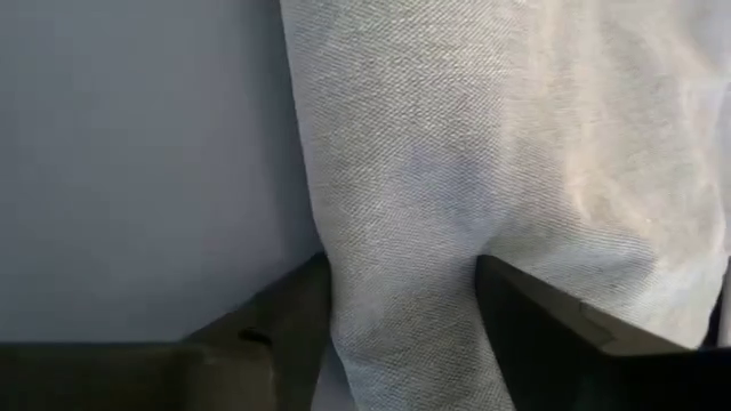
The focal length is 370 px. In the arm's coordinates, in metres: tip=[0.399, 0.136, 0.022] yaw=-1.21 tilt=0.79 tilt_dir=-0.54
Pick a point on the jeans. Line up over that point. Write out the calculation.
Jeans: pixel (480, 171)
Spot straight below the gripper: (402, 269)
Gap right in the image ≈ 0.008 m
Gap up in the image ≈ 0.027 m
Image right, in the arm's axes = (cos(yaw), sin(yaw)) = (cos(-1.21), sin(-1.21)) = (0.353, -0.936)
Image up, in the arm's axes = (-sin(yaw), cos(yaw)) = (0.936, 0.353)
Move = gap right * image right + gap up * image up = 0.008 * (0.353, -0.936) + 0.027 * (0.936, 0.353) = (0.028, 0.002) m
Goal = tip + move = (0.399, 0.136) + (0.028, 0.002) = (0.427, 0.138) m
Distance to move = sqrt(0.028^2 + 0.002^2) = 0.028 m
Already lined up (within 0.02 m)? 0.028 >= 0.02, so no
